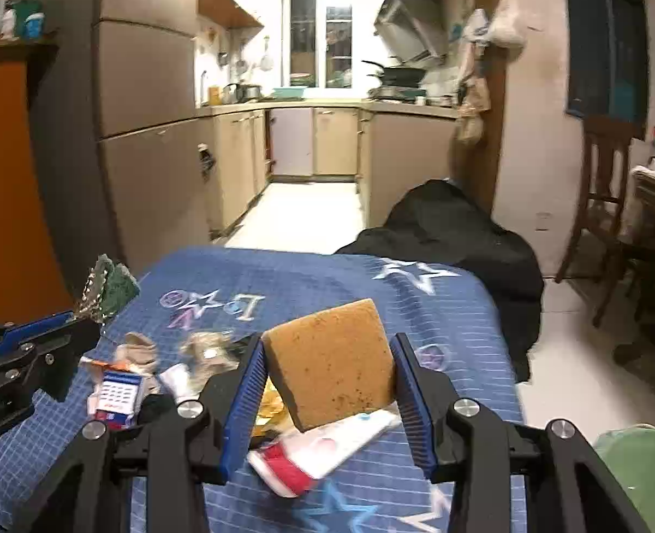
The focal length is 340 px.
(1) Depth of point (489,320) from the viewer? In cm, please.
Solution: 42.2 cm.
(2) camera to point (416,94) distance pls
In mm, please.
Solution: 1877 mm.
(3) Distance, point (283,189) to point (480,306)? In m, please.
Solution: 2.650 m.
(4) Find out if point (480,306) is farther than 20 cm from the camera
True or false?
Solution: True.
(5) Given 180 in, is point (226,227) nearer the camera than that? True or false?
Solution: True.
